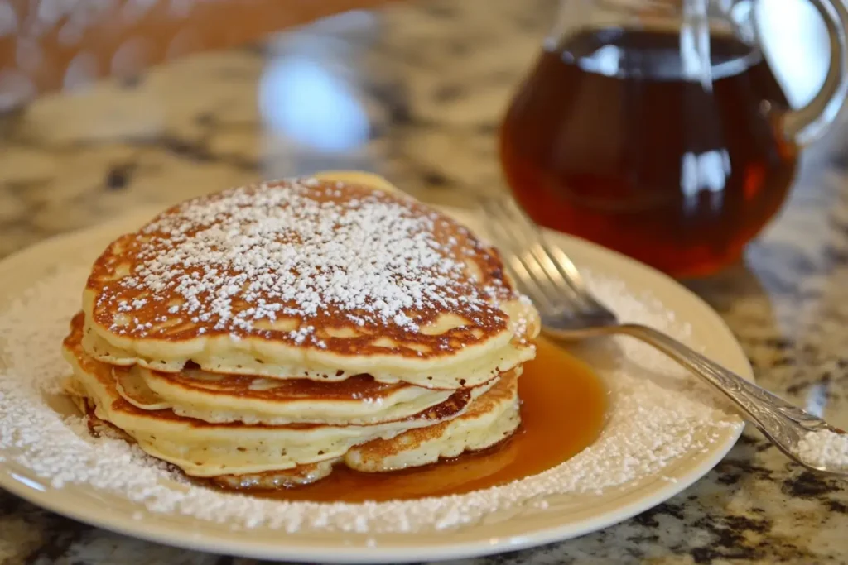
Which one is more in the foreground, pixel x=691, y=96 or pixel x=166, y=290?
pixel x=166, y=290
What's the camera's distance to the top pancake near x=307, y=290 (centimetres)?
39.1 centimetres
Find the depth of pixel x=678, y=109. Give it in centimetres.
49.4 centimetres
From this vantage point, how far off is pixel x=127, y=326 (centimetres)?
38.2 centimetres
